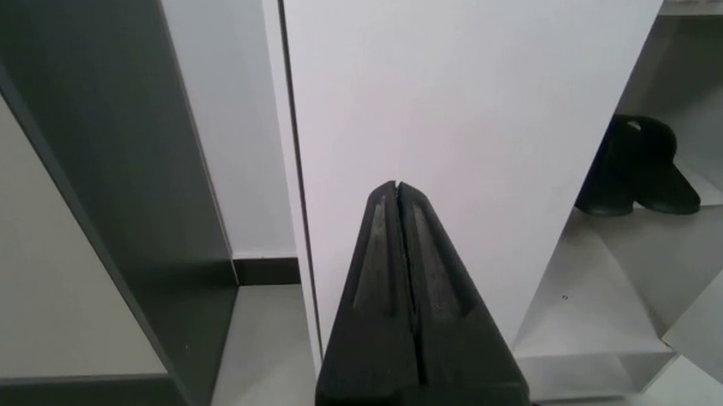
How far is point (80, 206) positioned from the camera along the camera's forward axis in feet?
0.98

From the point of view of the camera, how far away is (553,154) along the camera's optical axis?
0.945 ft

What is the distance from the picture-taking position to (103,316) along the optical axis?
0.37 metres

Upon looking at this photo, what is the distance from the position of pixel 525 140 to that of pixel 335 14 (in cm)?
15.4

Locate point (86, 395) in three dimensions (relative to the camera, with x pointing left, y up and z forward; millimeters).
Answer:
(334, -234, 473)

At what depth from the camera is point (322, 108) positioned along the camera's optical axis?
25.7 centimetres

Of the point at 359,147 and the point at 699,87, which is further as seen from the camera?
the point at 699,87

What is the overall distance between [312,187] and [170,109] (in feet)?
0.85

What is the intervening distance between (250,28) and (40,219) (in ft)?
0.93

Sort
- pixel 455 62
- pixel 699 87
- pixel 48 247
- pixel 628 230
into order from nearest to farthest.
pixel 455 62, pixel 48 247, pixel 699 87, pixel 628 230

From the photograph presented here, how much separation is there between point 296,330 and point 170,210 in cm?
28.5

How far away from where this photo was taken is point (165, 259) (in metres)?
0.43

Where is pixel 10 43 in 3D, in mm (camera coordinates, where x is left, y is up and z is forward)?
(212, 97, 242)

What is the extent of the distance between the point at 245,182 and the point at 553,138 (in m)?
0.43

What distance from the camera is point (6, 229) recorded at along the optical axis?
11.90 inches

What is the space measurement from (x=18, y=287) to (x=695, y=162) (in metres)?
0.69

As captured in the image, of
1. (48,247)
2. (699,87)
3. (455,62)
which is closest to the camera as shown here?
(455,62)

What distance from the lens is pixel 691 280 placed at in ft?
1.44

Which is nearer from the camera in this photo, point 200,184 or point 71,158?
point 71,158

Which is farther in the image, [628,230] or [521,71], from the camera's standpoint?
[628,230]

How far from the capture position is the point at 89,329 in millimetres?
384

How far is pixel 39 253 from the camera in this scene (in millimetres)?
320

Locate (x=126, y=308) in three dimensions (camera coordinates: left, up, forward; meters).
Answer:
(0.221, -0.100, 0.370)
